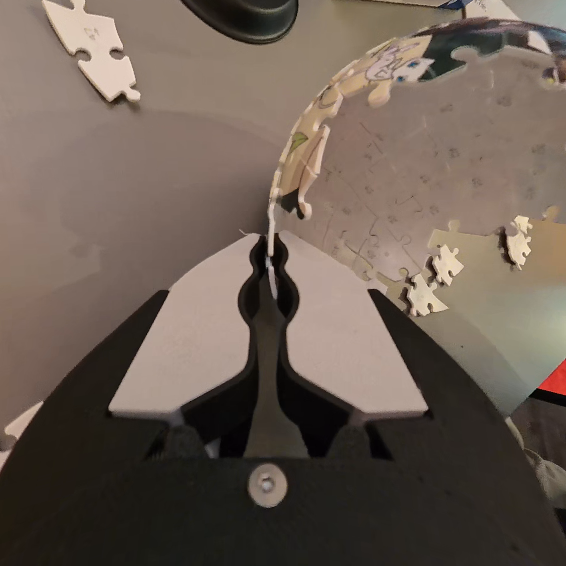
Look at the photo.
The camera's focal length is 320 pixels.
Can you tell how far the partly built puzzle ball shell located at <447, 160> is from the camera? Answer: 14.9 cm.
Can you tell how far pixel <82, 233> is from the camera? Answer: 12.2 cm.
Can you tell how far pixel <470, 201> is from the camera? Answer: 15.9 cm.
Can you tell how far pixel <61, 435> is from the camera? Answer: 6.0 cm.
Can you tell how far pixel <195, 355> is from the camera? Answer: 7.5 cm.
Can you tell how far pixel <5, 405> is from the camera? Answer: 10.7 cm.
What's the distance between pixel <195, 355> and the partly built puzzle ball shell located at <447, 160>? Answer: 14.2 cm.
